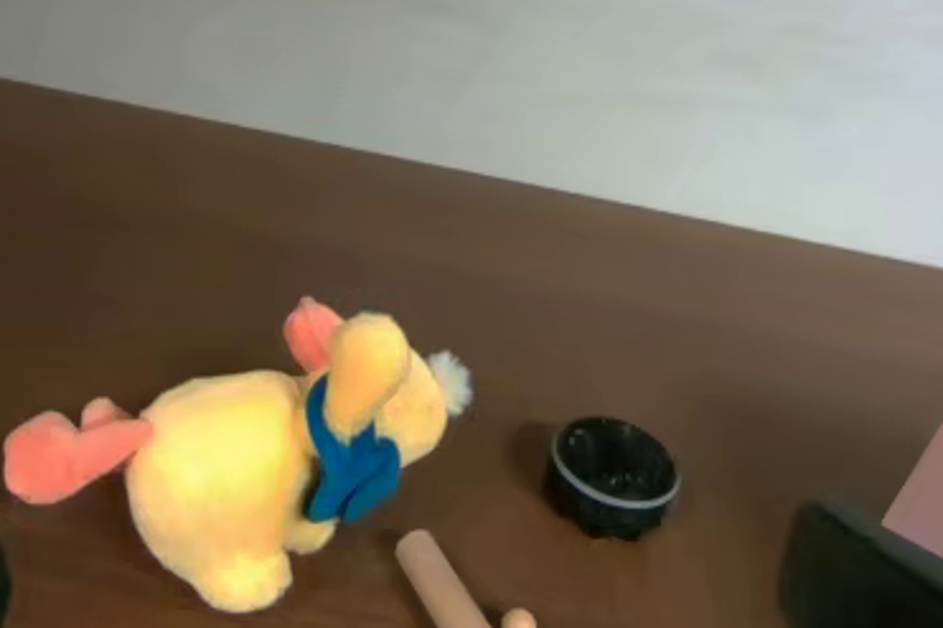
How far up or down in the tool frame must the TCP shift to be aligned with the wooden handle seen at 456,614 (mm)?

down 157 mm

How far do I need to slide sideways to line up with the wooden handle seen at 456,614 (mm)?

right 19 mm

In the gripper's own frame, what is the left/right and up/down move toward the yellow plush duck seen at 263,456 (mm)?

left 44 mm / down 103 mm

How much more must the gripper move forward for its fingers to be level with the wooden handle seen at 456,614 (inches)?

approximately 4.9 in

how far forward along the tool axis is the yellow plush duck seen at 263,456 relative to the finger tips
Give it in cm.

approximately 13.9 cm

